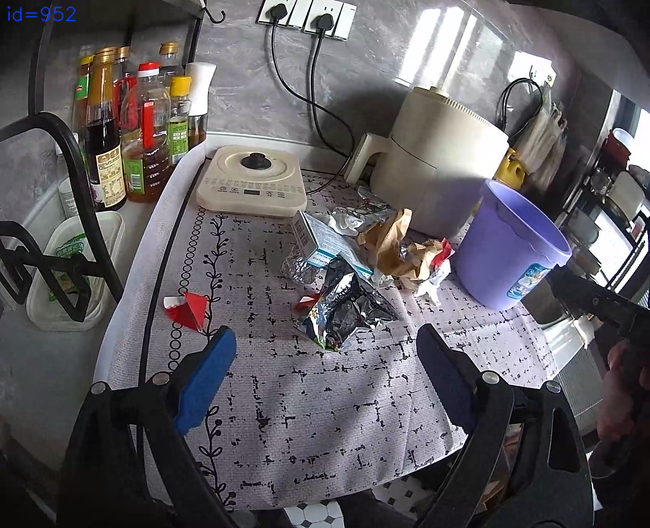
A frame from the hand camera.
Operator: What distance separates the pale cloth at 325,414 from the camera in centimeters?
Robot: roughly 19.0 cm
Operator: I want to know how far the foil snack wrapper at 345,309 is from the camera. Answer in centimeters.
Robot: roughly 20.7 cm
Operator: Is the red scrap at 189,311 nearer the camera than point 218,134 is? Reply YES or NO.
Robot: YES
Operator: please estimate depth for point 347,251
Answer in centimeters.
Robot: roughly 29.3 cm
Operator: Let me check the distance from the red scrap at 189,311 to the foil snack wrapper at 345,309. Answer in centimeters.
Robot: roughly 14.7 cm
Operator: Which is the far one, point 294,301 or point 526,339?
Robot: point 526,339
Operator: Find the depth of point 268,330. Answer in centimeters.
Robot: roughly 23.7 cm
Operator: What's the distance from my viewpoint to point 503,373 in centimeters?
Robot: roughly 26.6 cm
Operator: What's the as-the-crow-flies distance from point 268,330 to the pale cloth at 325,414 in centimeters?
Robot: roughly 10.0 cm
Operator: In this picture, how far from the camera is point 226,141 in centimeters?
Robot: roughly 45.8 cm
